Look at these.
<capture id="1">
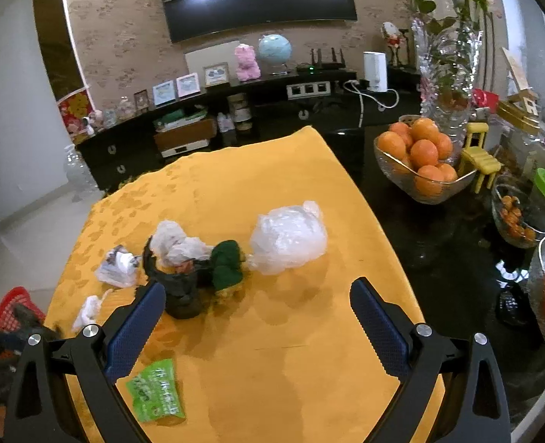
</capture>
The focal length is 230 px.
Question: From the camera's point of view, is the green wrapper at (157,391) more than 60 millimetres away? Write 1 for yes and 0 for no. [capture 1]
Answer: 1

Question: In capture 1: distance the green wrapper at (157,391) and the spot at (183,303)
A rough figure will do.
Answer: 93 millimetres

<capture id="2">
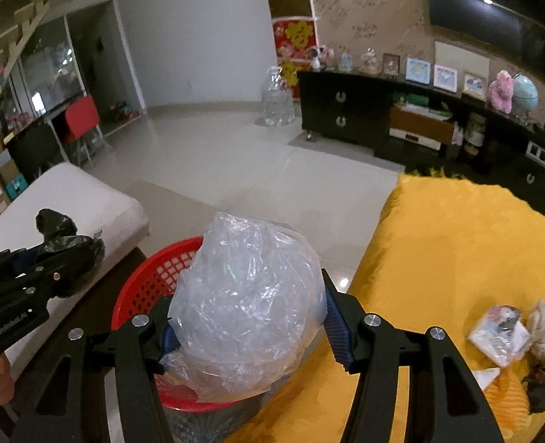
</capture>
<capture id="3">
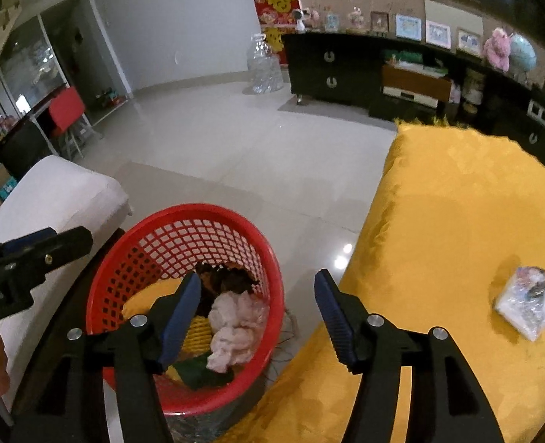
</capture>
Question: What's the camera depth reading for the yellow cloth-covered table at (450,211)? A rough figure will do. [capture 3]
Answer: 195 millimetres

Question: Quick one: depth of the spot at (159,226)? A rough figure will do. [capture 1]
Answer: 287 millimetres

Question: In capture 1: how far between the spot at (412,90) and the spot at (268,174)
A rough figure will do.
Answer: 1340 millimetres

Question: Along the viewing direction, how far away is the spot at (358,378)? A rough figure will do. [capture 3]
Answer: 128 millimetres

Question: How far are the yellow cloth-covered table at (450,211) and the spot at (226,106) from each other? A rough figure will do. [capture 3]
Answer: 1524 millimetres

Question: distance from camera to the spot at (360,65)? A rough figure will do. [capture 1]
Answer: 1388 millimetres

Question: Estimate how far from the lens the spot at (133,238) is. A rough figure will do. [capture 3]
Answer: 232 millimetres

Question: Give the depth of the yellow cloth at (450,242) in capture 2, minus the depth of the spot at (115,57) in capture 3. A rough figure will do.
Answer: -1834 millimetres

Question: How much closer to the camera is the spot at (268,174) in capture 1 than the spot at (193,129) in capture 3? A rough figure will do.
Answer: 865 millimetres

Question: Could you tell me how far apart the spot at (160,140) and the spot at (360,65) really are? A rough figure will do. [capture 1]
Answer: 1500 millimetres

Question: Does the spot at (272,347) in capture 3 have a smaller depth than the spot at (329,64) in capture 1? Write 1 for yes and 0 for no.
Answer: 1

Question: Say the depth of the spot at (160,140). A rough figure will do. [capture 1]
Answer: 1171 millimetres

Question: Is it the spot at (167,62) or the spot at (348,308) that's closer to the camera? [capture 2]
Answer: The spot at (348,308)

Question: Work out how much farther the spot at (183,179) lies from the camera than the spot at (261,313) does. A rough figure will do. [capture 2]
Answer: 1142 millimetres

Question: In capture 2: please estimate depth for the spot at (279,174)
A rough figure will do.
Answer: 1117 millimetres

